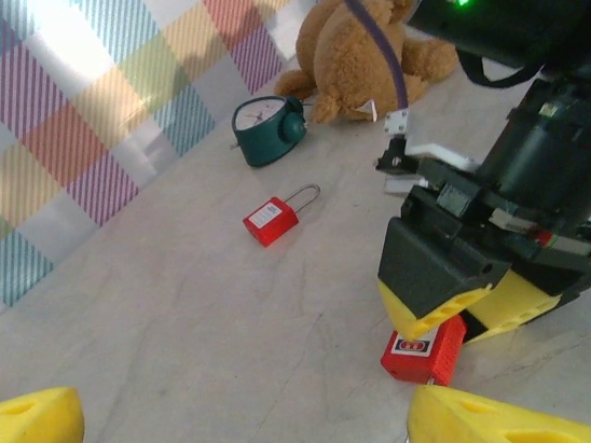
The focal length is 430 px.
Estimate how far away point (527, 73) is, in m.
0.199
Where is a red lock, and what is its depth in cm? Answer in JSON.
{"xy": [425, 359], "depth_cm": 25.4}
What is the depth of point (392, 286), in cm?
23.8
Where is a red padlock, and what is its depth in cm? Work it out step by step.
Position in the image: (274, 219)
Edge pixels: (275, 198), (295, 224)
Size in the image = √((295 − 275)² + (224 − 198)²) = 33 px
Physical size ≈ 3.6 cm
Distance = focal length × physical size / size in the image = 430 × 3.6 / 33 = 46.9 cm
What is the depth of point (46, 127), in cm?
58.2
